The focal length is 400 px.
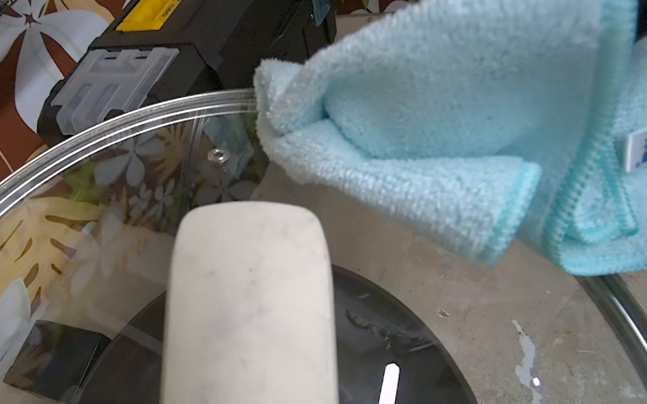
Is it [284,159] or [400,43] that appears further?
[284,159]

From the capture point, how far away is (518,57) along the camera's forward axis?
0.117 m

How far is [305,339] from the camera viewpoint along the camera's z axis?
8.7 cm

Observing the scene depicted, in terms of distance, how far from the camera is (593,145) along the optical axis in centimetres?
13.1

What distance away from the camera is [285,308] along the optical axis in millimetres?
89

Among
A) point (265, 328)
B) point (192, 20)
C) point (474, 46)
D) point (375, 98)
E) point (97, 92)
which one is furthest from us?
point (192, 20)

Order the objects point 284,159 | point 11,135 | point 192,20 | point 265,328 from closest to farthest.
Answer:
1. point 265,328
2. point 284,159
3. point 192,20
4. point 11,135

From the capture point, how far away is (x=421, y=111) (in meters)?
0.135

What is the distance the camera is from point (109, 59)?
1.345 feet

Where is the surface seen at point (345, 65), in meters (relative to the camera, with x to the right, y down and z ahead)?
(0.005, -0.039, 0.135)

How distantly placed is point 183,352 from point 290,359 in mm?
23

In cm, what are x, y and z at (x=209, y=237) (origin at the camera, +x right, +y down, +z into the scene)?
(-2.8, 0.8, 9.6)

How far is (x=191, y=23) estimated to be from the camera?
0.415 m

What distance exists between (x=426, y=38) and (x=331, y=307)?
0.074 metres

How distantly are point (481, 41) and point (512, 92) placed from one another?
0.057 ft

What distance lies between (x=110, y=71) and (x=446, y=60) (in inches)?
14.82

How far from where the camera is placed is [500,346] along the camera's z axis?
356 mm

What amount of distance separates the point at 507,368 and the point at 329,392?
1.022 ft

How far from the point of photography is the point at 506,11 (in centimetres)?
11.1

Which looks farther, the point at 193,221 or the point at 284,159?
the point at 284,159

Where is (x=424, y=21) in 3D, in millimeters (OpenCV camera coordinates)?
(25, -44, 120)

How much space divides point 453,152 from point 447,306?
27.3 cm

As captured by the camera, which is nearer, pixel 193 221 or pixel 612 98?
pixel 193 221
